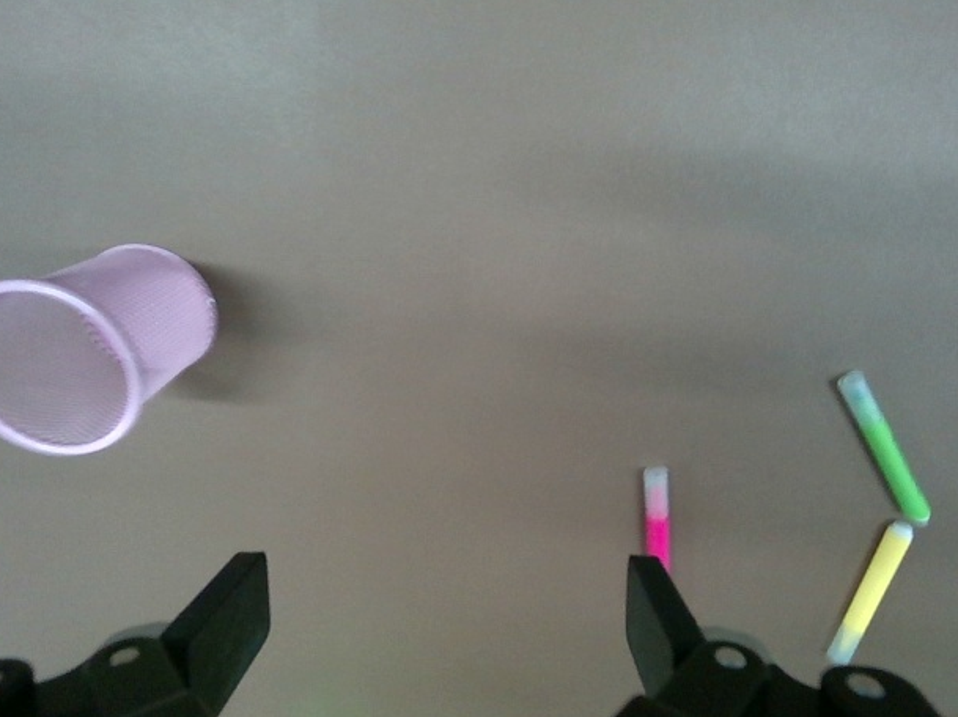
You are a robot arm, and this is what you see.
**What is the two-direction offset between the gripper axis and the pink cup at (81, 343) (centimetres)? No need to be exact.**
Left: 23 cm and up: 6 cm

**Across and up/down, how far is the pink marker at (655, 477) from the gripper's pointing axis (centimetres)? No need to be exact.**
Right: 12 cm and down: 4 cm

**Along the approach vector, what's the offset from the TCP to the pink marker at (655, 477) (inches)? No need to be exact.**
10 in

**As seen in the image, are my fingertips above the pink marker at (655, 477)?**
No

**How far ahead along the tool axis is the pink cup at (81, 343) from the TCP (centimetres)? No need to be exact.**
21 cm

